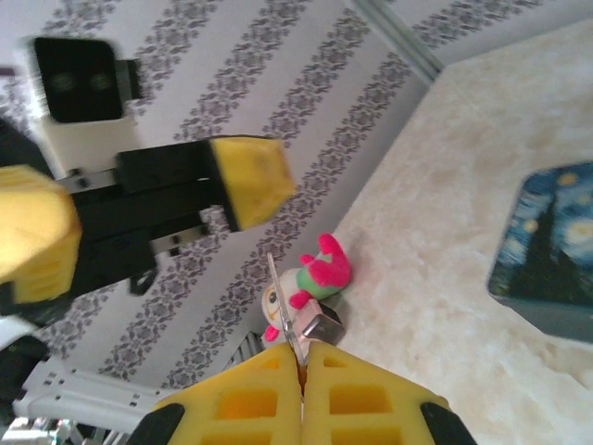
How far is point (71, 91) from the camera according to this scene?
187 mm

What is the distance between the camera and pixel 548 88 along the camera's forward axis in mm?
484

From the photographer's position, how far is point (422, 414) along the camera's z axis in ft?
0.197

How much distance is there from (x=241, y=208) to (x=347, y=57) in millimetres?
678

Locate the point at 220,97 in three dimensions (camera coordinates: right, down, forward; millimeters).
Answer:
(-153, -256, 725)

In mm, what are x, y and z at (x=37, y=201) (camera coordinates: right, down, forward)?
(-84, -8, 117)

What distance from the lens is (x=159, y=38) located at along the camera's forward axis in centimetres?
67.2

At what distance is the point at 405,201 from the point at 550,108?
0.779ft

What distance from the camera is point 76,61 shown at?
0.185 m

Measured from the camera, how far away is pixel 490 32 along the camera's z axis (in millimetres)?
641

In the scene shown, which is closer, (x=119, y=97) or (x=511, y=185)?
(x=119, y=97)

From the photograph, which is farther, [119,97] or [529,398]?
[529,398]

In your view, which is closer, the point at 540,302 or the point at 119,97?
the point at 119,97

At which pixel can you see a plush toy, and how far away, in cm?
(315,273), 57.9 cm

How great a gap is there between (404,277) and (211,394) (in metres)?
0.480

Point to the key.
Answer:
(285,321)

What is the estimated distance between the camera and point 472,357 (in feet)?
1.193

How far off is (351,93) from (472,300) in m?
0.551

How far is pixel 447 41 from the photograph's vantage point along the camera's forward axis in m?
0.730
